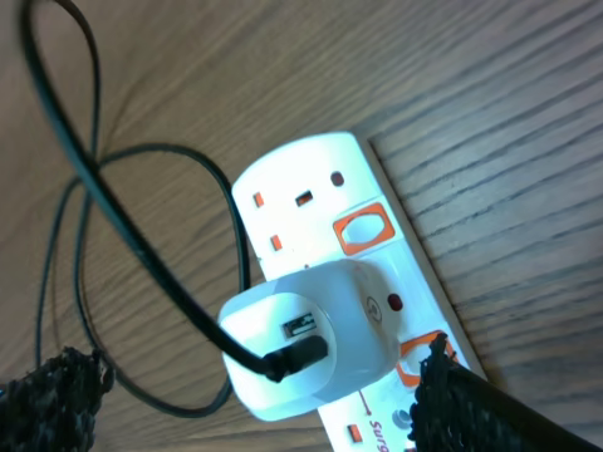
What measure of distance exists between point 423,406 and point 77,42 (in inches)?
13.87

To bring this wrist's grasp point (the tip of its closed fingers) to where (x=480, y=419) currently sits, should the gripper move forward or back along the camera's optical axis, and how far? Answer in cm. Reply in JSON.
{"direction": "back", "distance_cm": 2.1}

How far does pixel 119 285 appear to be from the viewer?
0.932 ft

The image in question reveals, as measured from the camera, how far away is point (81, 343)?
31.1cm

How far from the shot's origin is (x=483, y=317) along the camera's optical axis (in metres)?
0.17

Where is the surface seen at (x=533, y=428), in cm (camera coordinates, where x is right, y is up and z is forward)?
(3.5, -3.0, 6.4)

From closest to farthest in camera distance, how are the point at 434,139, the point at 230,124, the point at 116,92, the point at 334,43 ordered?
the point at 434,139 < the point at 334,43 < the point at 230,124 < the point at 116,92

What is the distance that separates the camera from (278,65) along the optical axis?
216 millimetres

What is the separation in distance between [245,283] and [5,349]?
31.6 centimetres

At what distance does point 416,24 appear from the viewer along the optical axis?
0.594ft

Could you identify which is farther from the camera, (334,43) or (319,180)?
(334,43)

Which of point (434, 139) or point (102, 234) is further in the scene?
point (102, 234)

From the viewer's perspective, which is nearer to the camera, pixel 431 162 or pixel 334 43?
pixel 431 162

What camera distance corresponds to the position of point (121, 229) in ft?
0.30

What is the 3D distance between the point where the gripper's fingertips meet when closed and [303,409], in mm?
64

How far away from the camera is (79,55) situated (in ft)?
1.01

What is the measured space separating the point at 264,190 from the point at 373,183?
0.05m

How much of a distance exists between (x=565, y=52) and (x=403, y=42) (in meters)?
0.06

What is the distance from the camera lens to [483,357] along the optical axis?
0.17 m

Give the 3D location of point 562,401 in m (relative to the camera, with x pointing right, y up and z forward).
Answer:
(0.095, -0.064, 0.158)

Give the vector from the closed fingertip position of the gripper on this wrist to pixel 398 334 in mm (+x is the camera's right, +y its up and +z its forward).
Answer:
(46, -7, 66)

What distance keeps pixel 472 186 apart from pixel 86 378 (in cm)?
15.3

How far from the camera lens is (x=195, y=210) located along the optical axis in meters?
0.25

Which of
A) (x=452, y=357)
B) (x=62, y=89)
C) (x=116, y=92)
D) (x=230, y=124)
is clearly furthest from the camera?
(x=62, y=89)

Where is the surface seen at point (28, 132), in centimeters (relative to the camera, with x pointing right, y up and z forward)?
(-25.0, 8.6, 34.9)

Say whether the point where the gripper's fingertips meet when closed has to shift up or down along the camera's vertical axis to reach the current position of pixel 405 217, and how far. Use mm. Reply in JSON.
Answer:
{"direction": "up", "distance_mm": 38}

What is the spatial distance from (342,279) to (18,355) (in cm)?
37.6
